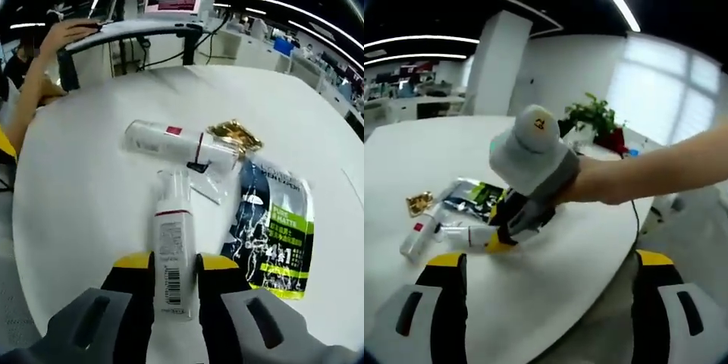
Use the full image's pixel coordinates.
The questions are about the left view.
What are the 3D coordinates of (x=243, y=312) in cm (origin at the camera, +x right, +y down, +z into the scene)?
(2.5, 5.1, 4.4)

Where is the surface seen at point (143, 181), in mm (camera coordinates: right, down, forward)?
(-41, -1, 165)

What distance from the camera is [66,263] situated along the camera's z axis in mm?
110

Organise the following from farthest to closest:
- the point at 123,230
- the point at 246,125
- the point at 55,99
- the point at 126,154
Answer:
the point at 55,99
the point at 246,125
the point at 126,154
the point at 123,230

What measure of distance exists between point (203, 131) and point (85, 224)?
185 millimetres

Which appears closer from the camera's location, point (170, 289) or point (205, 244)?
point (170, 289)

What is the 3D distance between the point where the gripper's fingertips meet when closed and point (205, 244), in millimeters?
17

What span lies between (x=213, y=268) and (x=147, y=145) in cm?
14.0

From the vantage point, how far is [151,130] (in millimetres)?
166

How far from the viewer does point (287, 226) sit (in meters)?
0.148

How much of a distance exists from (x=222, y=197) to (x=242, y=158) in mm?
64

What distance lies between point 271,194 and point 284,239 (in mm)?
54

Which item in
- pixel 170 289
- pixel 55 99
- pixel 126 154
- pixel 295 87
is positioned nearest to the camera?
pixel 170 289

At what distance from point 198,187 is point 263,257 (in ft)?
0.325

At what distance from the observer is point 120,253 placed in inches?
4.91

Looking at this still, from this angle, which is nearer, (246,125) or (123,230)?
(123,230)

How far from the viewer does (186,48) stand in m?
0.377

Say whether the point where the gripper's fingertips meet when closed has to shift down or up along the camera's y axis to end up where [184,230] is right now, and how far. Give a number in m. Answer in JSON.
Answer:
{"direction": "up", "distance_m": 0.021}

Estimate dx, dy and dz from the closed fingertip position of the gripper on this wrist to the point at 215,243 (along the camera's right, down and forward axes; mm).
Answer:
(23, -1, 10)

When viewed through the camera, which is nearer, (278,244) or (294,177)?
(278,244)

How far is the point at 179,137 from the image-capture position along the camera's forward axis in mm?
161

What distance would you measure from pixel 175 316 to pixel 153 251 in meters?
0.053

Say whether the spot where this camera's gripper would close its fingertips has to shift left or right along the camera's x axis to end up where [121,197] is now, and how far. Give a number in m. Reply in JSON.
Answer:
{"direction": "left", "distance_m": 0.067}

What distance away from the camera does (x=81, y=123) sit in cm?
20.6

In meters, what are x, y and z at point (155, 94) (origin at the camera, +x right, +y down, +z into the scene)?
(-0.046, -0.159, 0.258)

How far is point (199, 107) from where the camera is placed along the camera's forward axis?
244mm

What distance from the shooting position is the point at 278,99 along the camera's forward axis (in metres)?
0.322
